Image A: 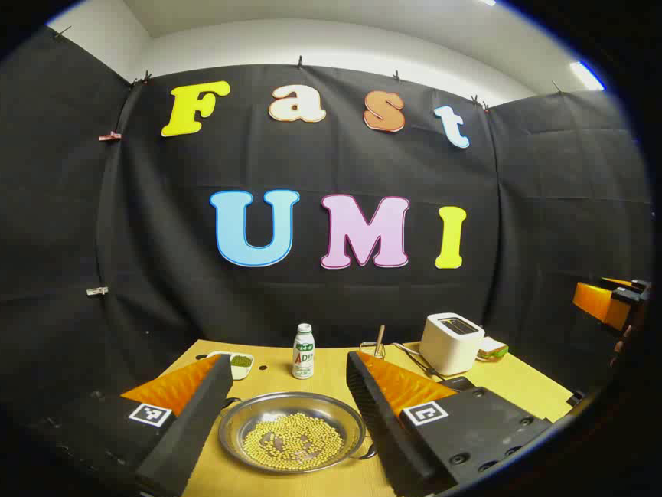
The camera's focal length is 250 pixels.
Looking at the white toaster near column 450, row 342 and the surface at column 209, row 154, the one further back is the surface at column 209, row 154.
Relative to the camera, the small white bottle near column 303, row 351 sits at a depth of 0.628 m.
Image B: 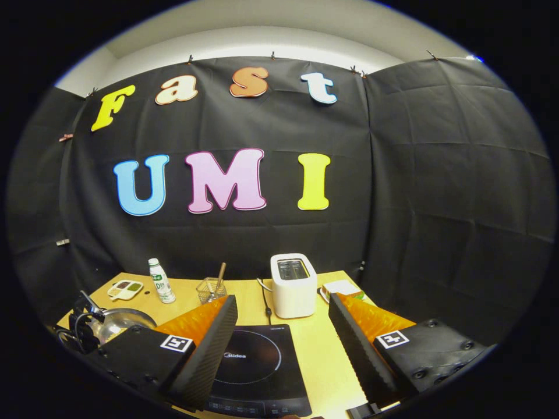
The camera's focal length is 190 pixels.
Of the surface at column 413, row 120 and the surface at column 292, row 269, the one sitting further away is the surface at column 413, row 120.
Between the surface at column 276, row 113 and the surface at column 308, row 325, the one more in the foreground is the surface at column 308, row 325.
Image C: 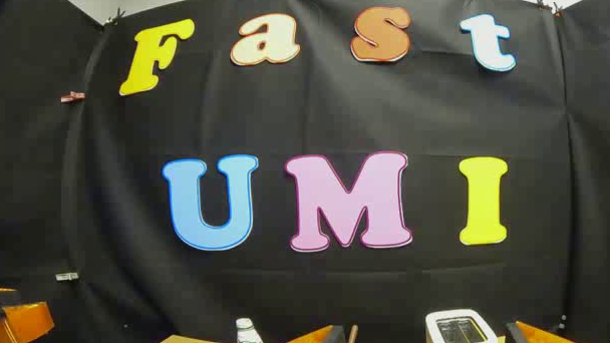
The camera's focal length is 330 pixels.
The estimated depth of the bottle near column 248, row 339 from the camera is 0.661 m.
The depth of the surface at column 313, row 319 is 0.946 m.
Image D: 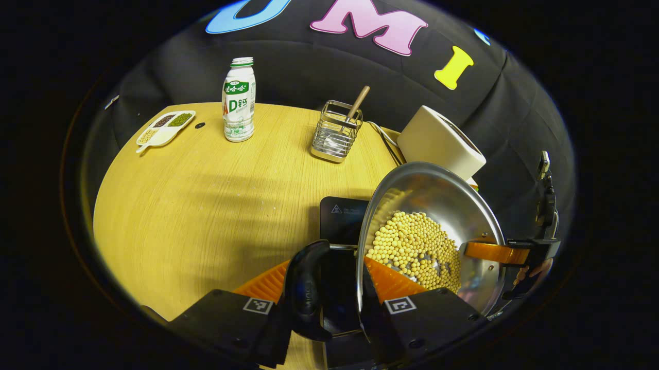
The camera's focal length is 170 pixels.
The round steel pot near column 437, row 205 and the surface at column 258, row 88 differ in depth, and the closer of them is the round steel pot near column 437, row 205.
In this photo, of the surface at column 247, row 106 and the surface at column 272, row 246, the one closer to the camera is the surface at column 272, row 246.
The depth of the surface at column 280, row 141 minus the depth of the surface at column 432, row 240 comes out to 0.130 m.
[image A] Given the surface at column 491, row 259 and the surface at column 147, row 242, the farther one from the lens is the surface at column 491, row 259.
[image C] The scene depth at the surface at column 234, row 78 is 1.061 m.
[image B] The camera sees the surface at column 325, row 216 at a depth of 0.936 m.
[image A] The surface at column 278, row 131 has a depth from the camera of 0.853 m.
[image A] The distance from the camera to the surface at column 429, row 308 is 1.001 m.
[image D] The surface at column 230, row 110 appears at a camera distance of 0.229 m.
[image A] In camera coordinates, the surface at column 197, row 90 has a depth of 0.764 m.
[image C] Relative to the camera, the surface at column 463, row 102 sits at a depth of 0.945 m.
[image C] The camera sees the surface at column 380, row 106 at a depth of 0.982 m.
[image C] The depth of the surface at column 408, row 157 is 0.944 m.
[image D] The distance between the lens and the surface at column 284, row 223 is 0.219 m.
